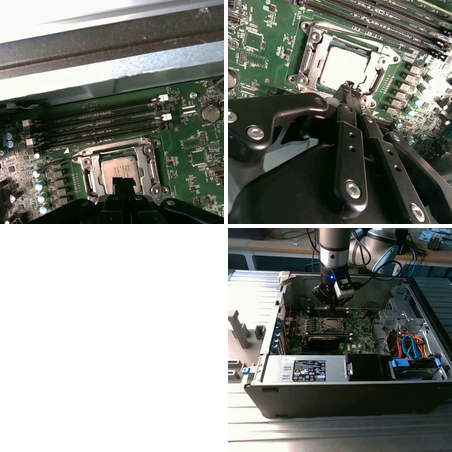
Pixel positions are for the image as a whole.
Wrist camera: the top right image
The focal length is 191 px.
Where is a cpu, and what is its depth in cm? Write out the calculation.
Position in the image: (344, 68)
Edge pixels: (324, 64), (365, 78)
Size in pixels = √((365 − 324)² + (78 − 64)²) = 43 px
Real size ≈ 4.4 cm
Depth = focal length × real size ÷ size in pixels = 191 × 4.4 ÷ 43 = 19.5 cm
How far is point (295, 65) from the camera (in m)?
0.198
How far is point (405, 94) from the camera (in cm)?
21.2
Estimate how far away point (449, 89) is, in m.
0.207
